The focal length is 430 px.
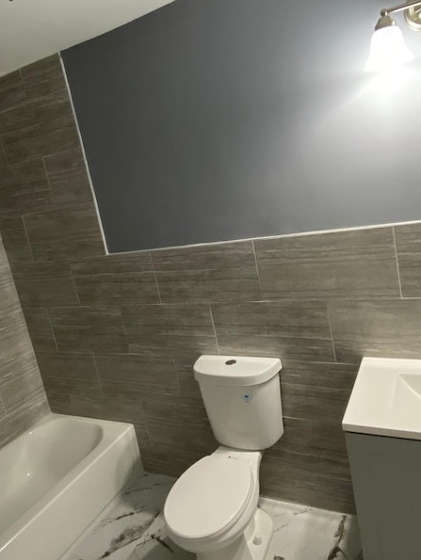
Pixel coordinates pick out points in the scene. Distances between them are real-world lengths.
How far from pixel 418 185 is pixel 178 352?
131cm

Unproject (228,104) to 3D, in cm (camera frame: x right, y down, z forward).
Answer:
(7, -70, 167)

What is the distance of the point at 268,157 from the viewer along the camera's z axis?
165cm

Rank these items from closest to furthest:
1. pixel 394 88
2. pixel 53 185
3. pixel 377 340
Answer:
pixel 394 88 < pixel 377 340 < pixel 53 185

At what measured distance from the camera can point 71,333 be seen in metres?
2.46

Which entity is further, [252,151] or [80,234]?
[80,234]

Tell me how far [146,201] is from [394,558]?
5.36ft

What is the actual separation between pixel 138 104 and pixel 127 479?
1940 millimetres

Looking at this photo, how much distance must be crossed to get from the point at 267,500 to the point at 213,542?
70cm

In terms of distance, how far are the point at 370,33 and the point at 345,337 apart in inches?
43.4

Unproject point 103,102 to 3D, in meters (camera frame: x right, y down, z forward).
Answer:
(-0.49, -0.81, 1.94)

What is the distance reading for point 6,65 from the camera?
2.04 metres

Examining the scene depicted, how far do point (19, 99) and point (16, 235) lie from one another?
0.73 metres

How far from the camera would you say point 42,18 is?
1630 mm

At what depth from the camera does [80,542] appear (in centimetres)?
217

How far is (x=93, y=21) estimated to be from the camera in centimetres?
172

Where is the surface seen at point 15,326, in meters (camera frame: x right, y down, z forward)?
(-1.11, 0.26, 2.57)

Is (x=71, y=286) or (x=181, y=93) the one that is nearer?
(x=181, y=93)

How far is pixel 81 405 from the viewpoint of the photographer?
2.62m

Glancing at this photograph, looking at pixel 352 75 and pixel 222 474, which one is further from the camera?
pixel 222 474

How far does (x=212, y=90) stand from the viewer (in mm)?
1689

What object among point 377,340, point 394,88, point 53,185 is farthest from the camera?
point 53,185

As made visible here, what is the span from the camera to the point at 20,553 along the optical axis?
6.21 feet
